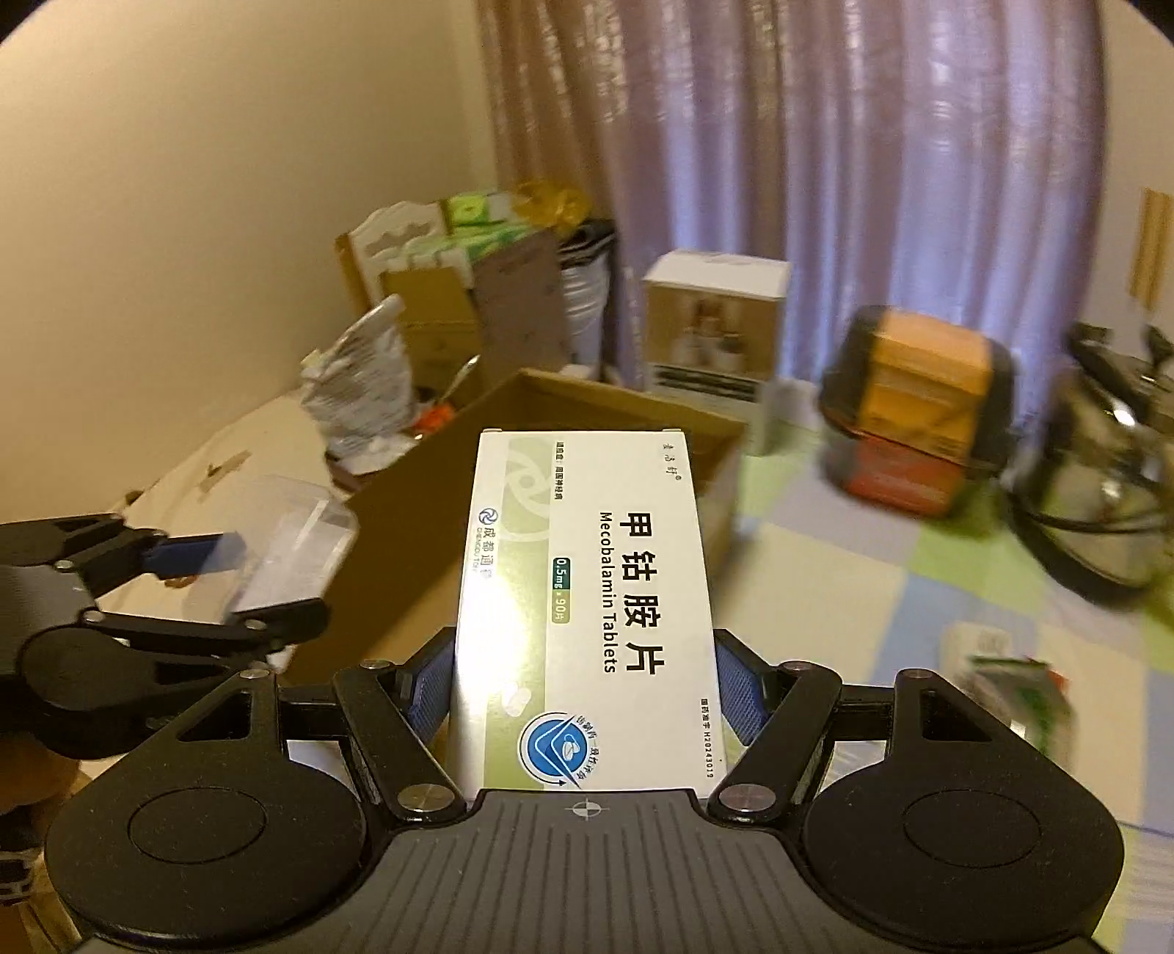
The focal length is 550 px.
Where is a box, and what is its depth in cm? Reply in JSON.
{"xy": [585, 680], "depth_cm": 12.2}
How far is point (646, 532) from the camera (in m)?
0.146
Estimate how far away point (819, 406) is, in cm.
47.9
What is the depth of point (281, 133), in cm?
107.0
